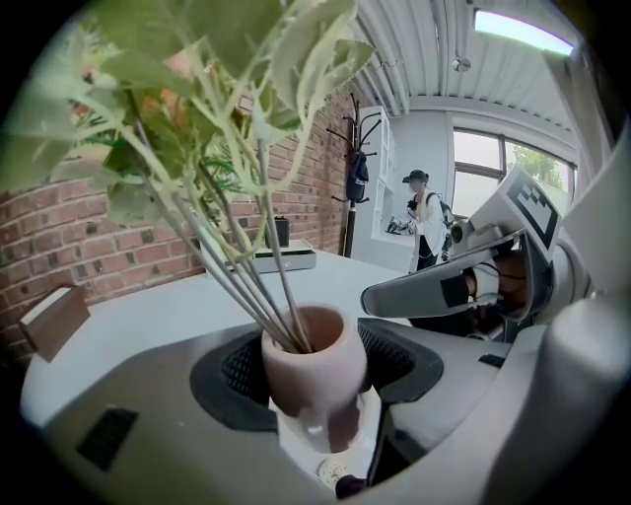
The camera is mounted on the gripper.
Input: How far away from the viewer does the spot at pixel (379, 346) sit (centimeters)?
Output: 8.0cm.
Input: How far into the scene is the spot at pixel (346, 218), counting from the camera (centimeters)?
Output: 146.6cm.
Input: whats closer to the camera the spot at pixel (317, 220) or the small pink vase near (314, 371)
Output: The small pink vase near (314, 371).
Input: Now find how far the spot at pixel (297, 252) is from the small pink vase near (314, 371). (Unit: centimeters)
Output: 55.3cm.
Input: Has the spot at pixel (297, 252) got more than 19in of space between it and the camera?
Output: Yes.
